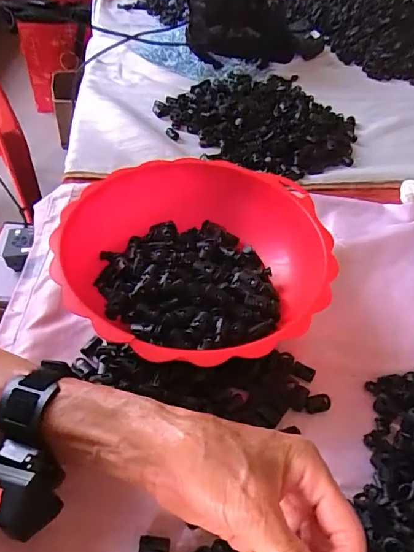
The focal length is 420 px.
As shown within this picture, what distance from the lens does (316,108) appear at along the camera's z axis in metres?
0.66

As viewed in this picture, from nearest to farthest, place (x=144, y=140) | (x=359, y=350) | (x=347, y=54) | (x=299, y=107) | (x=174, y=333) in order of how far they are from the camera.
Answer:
(x=174, y=333) < (x=359, y=350) < (x=144, y=140) < (x=299, y=107) < (x=347, y=54)

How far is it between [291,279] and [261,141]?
266mm

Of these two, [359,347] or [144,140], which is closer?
[359,347]

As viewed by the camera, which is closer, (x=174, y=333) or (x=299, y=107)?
(x=174, y=333)

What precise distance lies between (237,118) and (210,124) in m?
0.04

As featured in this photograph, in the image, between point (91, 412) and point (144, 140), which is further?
point (144, 140)

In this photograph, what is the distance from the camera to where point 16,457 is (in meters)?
0.27

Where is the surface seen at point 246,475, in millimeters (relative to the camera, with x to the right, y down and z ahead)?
(19, 96, 202)

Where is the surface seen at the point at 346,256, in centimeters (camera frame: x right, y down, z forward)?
(15.4, -2.1, 46.3)

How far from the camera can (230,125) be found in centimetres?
61.8

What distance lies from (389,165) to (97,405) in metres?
0.54

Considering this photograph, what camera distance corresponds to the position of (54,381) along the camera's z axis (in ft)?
0.90

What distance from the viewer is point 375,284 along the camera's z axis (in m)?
0.45

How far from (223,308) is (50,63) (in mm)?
1469

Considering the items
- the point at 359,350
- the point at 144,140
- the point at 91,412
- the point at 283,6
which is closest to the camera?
the point at 91,412

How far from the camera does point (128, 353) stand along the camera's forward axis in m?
0.36

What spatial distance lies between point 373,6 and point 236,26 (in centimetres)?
32.1

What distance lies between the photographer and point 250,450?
21.4cm

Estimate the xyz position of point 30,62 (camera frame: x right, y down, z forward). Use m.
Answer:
(-0.622, -0.751, 1.497)

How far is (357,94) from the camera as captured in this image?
74.9 cm

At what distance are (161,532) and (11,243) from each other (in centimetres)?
70.3

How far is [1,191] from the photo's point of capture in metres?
1.23
